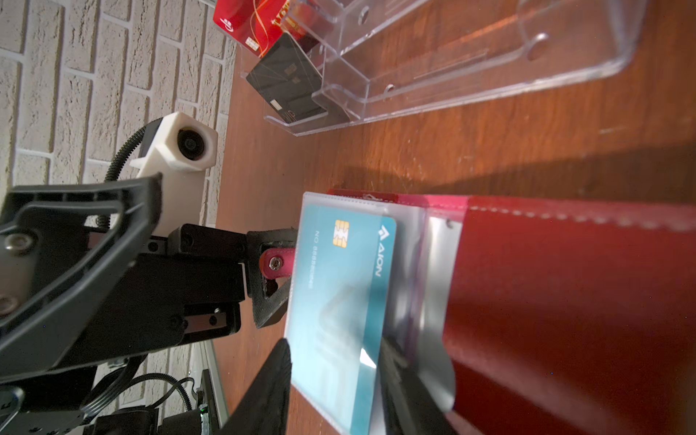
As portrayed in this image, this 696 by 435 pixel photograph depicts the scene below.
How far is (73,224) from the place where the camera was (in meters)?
0.10

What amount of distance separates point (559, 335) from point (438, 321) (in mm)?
30

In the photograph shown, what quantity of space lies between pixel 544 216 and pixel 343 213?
0.205 ft

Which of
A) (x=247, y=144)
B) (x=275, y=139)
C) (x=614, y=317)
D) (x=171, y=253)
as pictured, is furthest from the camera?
(x=247, y=144)

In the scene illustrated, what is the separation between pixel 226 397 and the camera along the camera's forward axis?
1.093 feet

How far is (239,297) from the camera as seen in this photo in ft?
0.58

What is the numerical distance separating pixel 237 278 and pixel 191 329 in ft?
0.13

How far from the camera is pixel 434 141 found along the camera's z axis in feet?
0.34

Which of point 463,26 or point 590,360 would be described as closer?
point 590,360

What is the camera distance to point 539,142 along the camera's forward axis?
7.5 centimetres

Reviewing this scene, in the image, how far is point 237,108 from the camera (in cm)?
45.6

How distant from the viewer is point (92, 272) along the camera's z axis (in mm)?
71

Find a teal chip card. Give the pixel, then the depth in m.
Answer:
(340, 301), 0.100 m

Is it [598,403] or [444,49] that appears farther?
[444,49]

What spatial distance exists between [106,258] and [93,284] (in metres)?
0.01

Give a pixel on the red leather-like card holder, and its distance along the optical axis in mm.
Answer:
(567, 301), 64 mm

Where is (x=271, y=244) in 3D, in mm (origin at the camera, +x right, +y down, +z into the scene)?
(-56, 18, 175)

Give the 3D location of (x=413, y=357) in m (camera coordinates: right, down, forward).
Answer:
(0.022, 0.046, 0.088)

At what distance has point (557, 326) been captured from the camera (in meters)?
0.07
